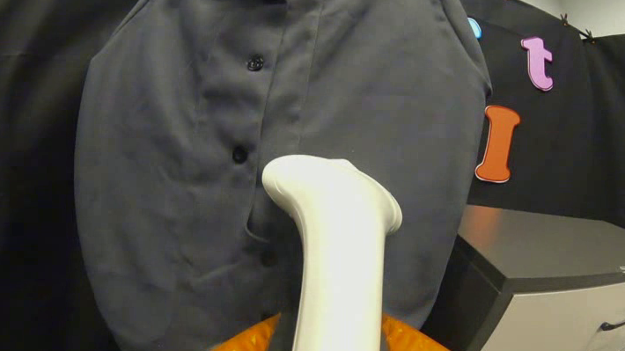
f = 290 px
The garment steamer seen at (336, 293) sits 103 millimeters from the camera.
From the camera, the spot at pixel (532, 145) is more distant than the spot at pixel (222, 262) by 629 millimeters.
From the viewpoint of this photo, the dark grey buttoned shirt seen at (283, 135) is 257 millimeters away.
